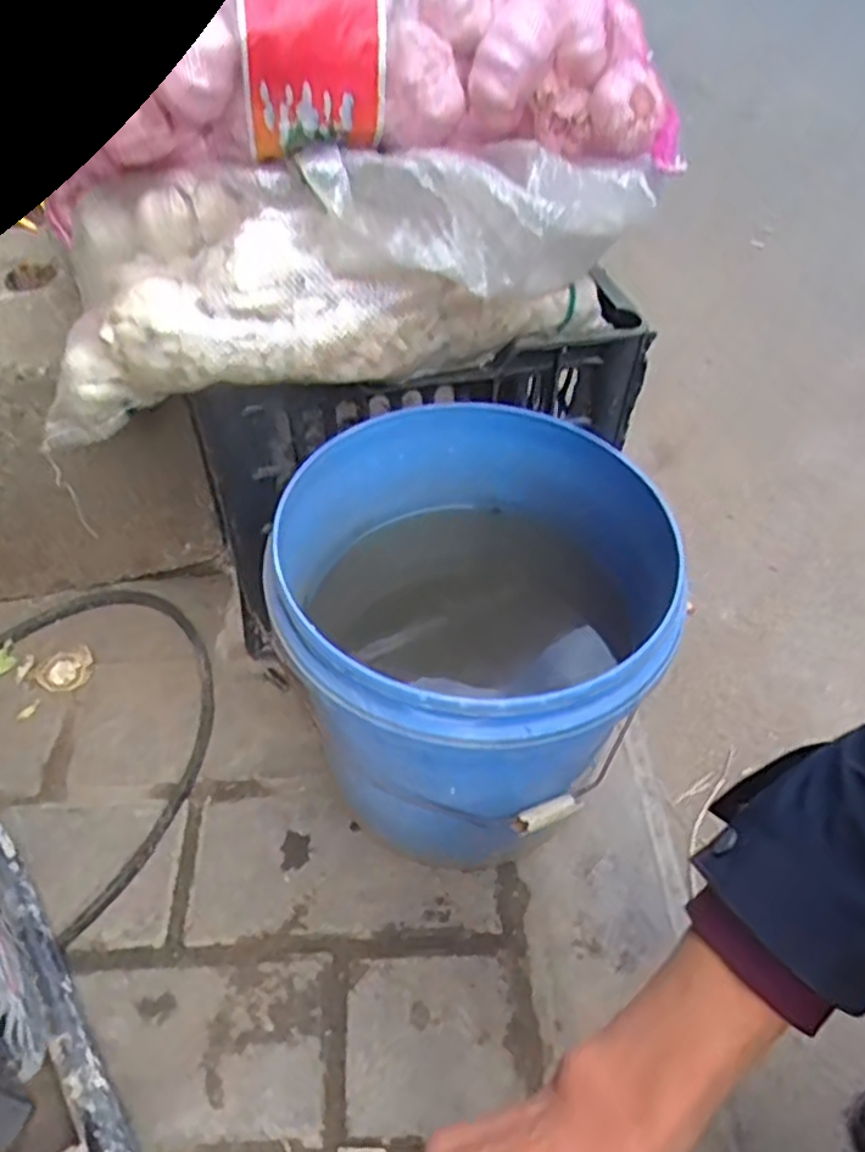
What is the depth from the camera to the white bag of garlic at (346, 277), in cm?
50.2
